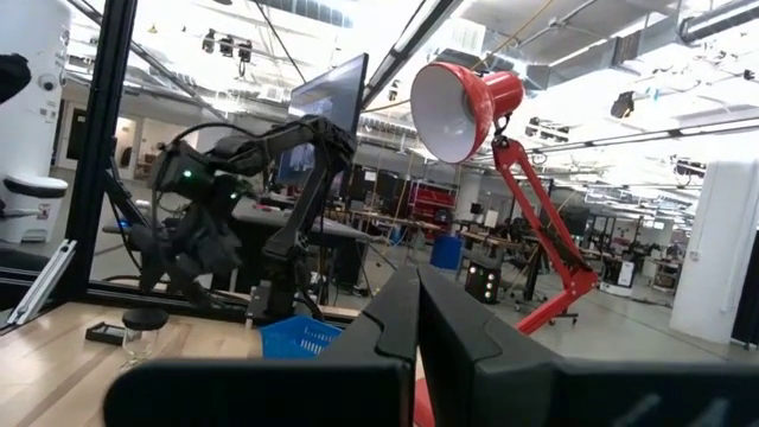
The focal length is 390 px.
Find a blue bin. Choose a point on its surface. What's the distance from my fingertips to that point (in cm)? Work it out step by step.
Where the fingertips would meet: at (417, 281), depth ≈ 10.9 cm
Blue bin: at (446, 247), depth ≈ 504.9 cm
Ahead = object depth − fingertip depth = 504.9 − 10.9 = 494.0 cm
Right of the fingertips ≈ 85.8 cm
Down from the fingertips ≈ 39.5 cm
Total distance = √(ahead² + right² + down²) = √(494.0² + 85.8² + 39.5²) = 502.9 cm
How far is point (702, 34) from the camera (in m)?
2.64
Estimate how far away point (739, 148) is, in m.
4.43
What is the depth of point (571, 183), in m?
5.18
